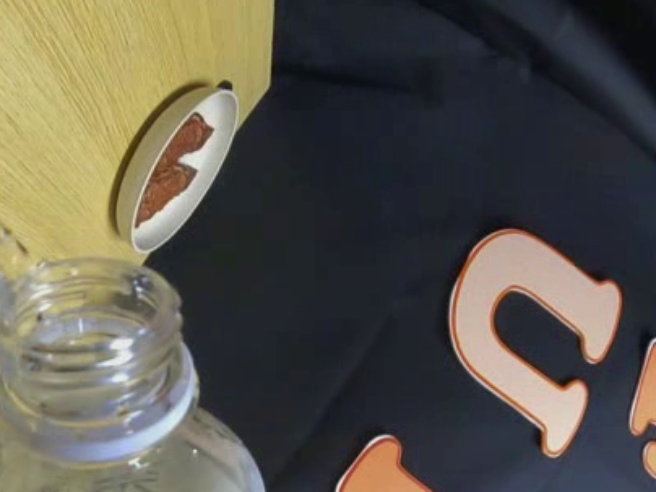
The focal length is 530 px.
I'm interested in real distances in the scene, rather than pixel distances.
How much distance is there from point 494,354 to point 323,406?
278 mm

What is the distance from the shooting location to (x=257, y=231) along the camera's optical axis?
0.749 m

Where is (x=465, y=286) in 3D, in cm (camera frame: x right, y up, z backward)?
(20.9, -5.9, -78.6)

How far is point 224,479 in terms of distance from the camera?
0.084 m

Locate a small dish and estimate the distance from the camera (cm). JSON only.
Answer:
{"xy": [179, 166], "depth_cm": 58.6}

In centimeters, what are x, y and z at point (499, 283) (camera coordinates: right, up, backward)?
(27.1, -5.1, -80.3)

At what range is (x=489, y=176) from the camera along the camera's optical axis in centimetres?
87.5

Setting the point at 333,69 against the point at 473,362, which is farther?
the point at 333,69

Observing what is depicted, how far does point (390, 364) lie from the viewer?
71.5cm

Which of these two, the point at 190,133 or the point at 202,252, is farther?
the point at 202,252

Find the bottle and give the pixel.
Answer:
(107, 461)

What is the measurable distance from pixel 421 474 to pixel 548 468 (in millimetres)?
232

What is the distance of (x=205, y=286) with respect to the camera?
702 mm

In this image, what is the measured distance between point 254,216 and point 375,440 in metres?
0.389

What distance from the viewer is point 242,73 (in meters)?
0.687

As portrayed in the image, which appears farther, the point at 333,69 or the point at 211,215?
the point at 333,69

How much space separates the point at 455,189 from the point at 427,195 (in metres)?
0.056

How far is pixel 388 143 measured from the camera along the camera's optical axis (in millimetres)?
857

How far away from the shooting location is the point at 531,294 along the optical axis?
31.91 inches
